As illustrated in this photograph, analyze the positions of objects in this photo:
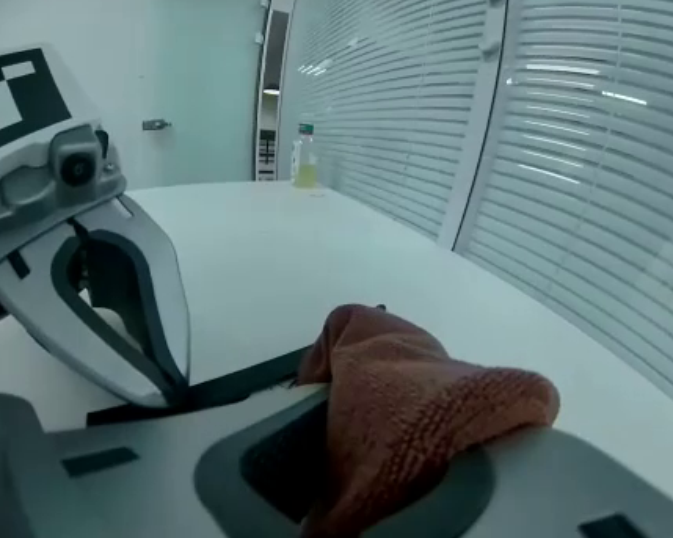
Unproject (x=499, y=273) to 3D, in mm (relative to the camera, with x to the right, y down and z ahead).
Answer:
(247, 7, 313)

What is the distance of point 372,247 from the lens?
34.0cm

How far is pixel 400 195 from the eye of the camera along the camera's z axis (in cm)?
47.7

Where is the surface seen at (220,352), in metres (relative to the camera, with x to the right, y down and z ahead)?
(-0.084, 0.059, 0.157)

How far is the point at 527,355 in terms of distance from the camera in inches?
6.71

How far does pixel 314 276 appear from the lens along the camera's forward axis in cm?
25.8

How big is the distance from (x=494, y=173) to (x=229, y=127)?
1955 millimetres

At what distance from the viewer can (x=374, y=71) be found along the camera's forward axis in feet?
1.54

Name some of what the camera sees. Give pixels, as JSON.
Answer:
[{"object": "rust-brown cloth", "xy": [427, 403]}]

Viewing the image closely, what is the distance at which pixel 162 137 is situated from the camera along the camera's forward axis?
143.7cm

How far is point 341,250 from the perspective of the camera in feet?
1.05

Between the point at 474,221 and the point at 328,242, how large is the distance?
0.765 feet

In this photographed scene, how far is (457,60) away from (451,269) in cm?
36.0

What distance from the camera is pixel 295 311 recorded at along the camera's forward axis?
0.676 feet

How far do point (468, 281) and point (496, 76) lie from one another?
298mm

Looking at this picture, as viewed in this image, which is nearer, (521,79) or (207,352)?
(207,352)

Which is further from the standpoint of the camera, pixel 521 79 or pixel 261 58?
pixel 261 58

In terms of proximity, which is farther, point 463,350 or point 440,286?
point 440,286
